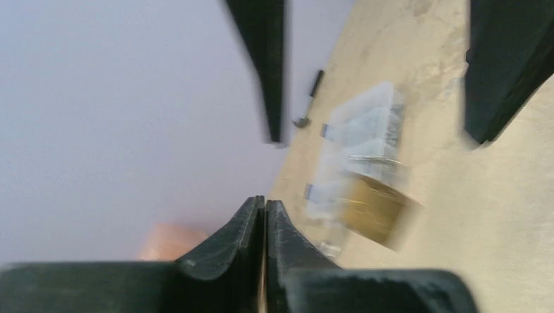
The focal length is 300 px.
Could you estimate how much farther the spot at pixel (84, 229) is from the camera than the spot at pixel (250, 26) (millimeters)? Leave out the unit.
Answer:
514
